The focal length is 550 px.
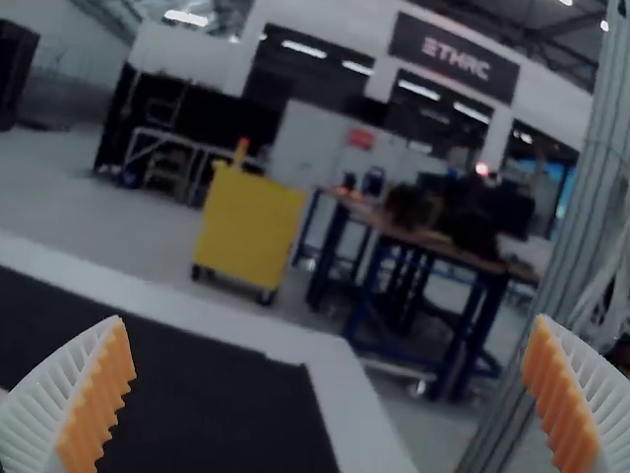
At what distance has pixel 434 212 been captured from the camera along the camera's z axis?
3378 millimetres

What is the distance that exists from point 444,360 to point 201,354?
3.228 metres

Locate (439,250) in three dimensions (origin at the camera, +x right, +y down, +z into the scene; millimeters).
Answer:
(679, 15, 3101)

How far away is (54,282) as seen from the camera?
0.922 meters

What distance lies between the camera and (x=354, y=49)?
722.4 centimetres

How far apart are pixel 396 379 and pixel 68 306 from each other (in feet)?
10.649

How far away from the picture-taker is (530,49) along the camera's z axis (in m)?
7.434

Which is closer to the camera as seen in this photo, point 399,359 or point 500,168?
point 399,359

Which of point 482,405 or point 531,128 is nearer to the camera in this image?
point 482,405

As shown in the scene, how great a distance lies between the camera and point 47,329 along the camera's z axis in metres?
0.713

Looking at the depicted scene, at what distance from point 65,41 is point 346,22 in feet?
14.644

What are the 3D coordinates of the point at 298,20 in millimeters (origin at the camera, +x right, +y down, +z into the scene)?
(-340, -3278, 7187)

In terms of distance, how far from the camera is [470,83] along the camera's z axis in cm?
726.6

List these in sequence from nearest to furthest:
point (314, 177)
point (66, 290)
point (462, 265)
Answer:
1. point (66, 290)
2. point (462, 265)
3. point (314, 177)

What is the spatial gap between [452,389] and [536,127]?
4.971 metres

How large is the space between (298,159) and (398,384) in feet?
12.502

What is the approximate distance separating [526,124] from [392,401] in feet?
17.863

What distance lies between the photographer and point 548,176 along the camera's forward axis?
7.182m

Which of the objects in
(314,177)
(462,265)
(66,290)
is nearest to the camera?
(66,290)

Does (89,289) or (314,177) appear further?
(314,177)

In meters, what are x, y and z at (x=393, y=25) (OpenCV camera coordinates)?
(1.022, -3.222, 7.190)

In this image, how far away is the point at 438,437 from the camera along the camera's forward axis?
299.1cm

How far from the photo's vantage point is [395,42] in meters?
7.257
